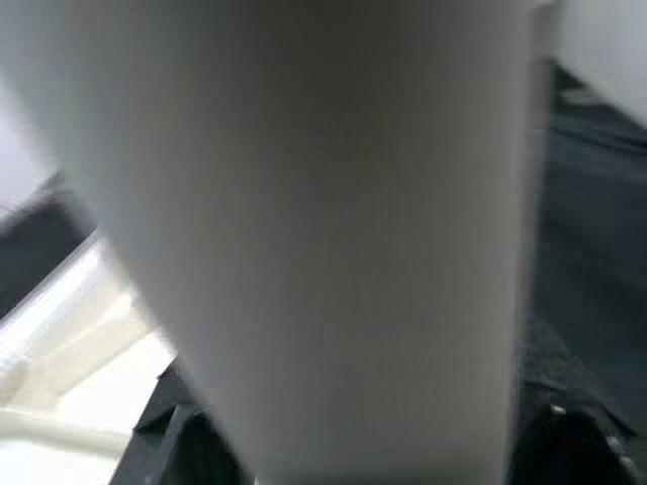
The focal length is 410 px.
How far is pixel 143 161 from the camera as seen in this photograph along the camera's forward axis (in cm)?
4.4

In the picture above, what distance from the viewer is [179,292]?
0.055m

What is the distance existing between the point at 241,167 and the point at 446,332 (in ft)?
0.110

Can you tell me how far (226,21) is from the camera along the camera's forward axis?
0.037 metres

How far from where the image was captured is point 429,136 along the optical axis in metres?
0.042

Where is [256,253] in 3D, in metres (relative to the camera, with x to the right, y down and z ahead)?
(-0.008, 0.001, 0.049)

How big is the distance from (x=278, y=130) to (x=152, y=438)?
0.170ft

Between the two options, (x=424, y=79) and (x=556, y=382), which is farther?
(x=556, y=382)

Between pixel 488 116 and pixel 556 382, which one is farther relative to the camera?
pixel 556 382

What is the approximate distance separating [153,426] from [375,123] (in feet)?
0.189

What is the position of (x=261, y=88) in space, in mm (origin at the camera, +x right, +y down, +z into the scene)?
(-6, -15, 40)

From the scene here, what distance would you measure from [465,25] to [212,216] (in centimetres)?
3.3

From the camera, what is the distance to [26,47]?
40 millimetres

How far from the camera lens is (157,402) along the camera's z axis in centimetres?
6.7

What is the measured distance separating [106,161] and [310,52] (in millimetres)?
25

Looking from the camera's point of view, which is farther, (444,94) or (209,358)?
(209,358)

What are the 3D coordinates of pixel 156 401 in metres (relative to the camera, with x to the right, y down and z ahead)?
(-0.028, 0.027, 0.068)

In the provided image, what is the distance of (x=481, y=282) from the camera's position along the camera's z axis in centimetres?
5.1

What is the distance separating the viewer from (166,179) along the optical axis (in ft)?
0.146

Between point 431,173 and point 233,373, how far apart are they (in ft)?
0.134

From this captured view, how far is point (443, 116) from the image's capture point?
41 millimetres
